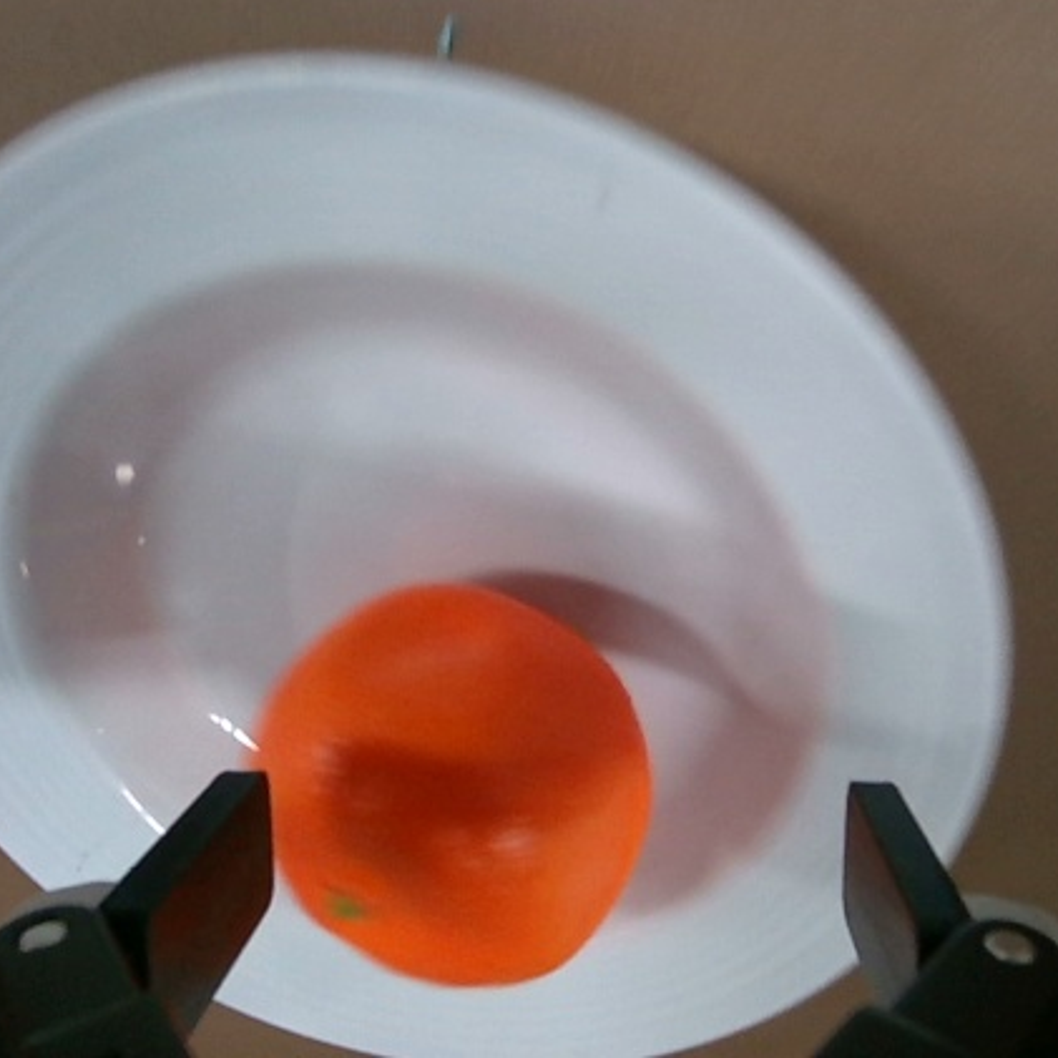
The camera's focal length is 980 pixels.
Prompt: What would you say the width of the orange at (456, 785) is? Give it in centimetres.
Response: 7.0 cm.

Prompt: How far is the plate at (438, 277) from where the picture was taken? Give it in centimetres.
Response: 16.4 cm.

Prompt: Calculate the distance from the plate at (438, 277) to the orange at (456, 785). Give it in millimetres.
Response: 83 mm.

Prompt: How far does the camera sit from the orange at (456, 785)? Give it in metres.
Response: 0.154 m.

